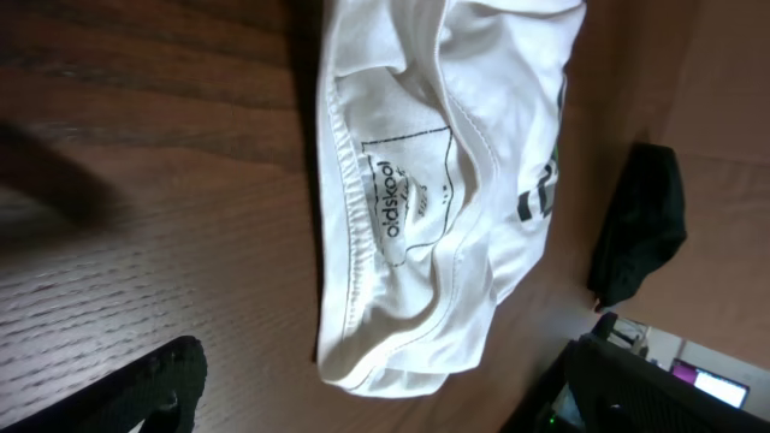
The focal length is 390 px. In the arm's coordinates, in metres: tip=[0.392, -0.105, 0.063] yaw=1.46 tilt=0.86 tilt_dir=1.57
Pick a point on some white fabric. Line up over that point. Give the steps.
White fabric: at (442, 78)
Where the gripper would land: (230, 259)
Error right in the image ≈ 0.073 m
Error up in the image ≈ 0.061 m
Image right, in the arm's axes = (cos(yaw), sin(yaw)) = (cos(1.46), sin(1.46)) = (0.111, 0.994)
Image up, in the arm's axes = (-sin(yaw), cos(yaw)) = (-0.994, 0.111)
Move = error right × image right + error up × image up = 0.073 × (0.111, 0.994) + 0.061 × (-0.994, 0.111) = (-0.053, 0.079) m
Target = tip + move = (0.392, -0.105) + (-0.053, 0.079) = (0.339, -0.026) m
Distance to move = √((-0.053)² + 0.079²) = 0.095 m
Lined up before moving (within 0.02 m)? 0.095 ≥ 0.02, so no
